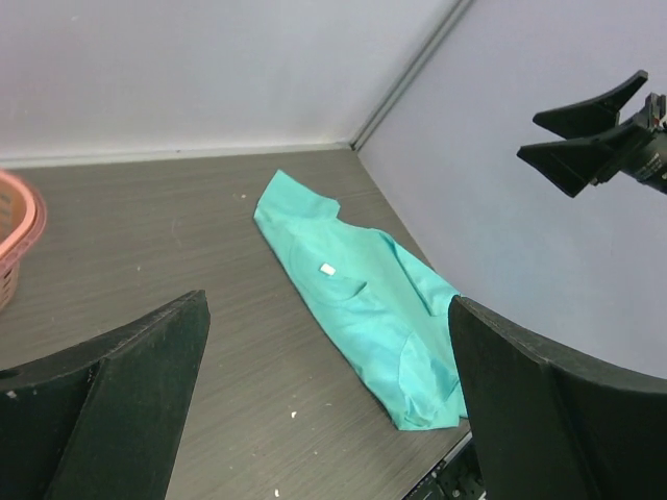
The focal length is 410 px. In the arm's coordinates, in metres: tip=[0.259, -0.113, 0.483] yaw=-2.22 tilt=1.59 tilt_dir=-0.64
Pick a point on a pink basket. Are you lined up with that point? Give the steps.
Pink basket: pixel (22, 203)
Going straight down, the gripper lands: below the image
Gap right in the image ≈ -0.208 m
Gap up in the image ≈ 0.226 m
Image right, in the arm's axes = (cos(yaw), sin(yaw)) = (cos(-2.22), sin(-2.22)) = (-0.605, -0.797)
Image up, in the arm's axes = (-sin(yaw), cos(yaw)) = (0.797, -0.605)
Move = gap right · image right + gap up · image up = -0.208 · (-0.605, -0.797) + 0.226 · (0.797, -0.605) = (0.306, 0.029) m
New position = tip + move = (0.259, -0.113) + (0.306, 0.029) = (0.565, -0.084) m
Distance to move = √(0.306² + 0.029²) = 0.307 m
Lined up (within 0.02 m)? 0.307 ≥ 0.02, so no
